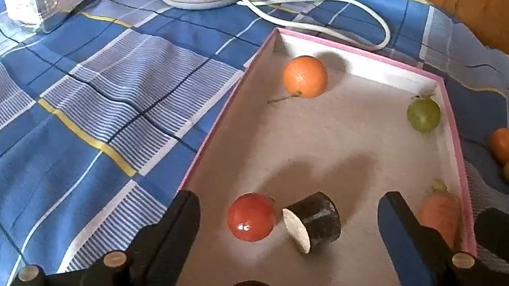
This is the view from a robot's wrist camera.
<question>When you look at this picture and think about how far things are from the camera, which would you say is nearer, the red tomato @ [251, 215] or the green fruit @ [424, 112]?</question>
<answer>The red tomato</answer>
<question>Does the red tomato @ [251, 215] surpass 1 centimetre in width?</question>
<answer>Yep</answer>
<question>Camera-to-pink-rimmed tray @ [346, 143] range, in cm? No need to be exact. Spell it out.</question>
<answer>Twenty-six centimetres</answer>
